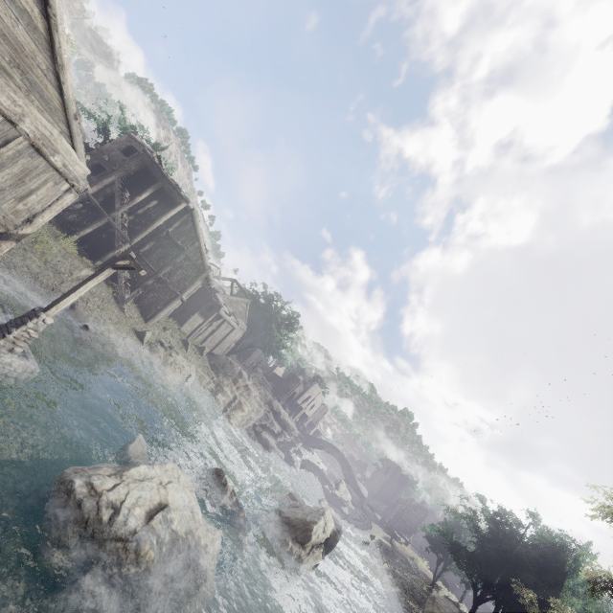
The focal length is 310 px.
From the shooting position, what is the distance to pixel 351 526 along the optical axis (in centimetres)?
3381

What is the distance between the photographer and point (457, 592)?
160 ft

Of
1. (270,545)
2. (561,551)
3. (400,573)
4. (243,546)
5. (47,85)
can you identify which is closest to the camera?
(47,85)

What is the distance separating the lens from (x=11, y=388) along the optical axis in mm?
10344

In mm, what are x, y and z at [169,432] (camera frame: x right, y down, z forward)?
(-7967, 7301, 17766)

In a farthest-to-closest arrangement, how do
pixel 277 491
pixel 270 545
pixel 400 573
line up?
pixel 400 573
pixel 277 491
pixel 270 545

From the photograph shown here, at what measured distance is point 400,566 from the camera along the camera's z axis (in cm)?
3375

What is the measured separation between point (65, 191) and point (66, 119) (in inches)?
93.0

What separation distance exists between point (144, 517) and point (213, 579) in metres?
4.28

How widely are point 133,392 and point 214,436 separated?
8.58 metres

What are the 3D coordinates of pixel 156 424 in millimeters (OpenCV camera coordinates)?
(-8390, 6621, 17156)

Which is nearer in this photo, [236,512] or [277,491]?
[236,512]

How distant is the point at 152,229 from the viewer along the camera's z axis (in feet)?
78.8

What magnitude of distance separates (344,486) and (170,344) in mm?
35640

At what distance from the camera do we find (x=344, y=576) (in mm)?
22000

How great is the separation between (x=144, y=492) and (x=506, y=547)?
3105cm

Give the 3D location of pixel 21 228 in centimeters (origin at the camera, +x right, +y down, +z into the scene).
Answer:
(-984, -270, 1059)

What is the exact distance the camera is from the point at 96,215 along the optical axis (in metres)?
24.7

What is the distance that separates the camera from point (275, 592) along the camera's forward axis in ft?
47.0

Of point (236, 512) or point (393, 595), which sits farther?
point (393, 595)

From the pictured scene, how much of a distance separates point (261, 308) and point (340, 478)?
165ft

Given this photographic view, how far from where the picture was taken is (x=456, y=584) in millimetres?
51219

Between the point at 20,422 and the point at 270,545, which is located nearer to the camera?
the point at 20,422
